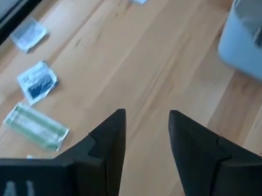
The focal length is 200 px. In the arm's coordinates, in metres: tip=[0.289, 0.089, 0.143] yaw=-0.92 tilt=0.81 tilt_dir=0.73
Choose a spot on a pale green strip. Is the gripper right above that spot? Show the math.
Pale green strip: at (36, 125)
Spot straight below the gripper: (151, 155)
Error right in the image ≈ -0.148 m
Error up in the image ≈ 0.038 m
Image right, in the arm's axes = (cos(yaw), sin(yaw)) = (cos(-0.92), sin(-0.92)) = (0.606, -0.796)
Image up, in the arm's axes = (-sin(yaw), cos(yaw)) = (0.796, 0.606)
Move = error right * image right + error up * image up = -0.148 * (0.606, -0.796) + 0.038 * (0.796, 0.606) = (-0.059, 0.141) m
Target = tip + move = (0.289, 0.089) + (-0.059, 0.141) = (0.230, 0.230) m
Length of the move = sqrt((-0.059)^2 + 0.141^2) = 0.153 m
Lined up (within 0.02 m)? 0.153 >= 0.02, so no
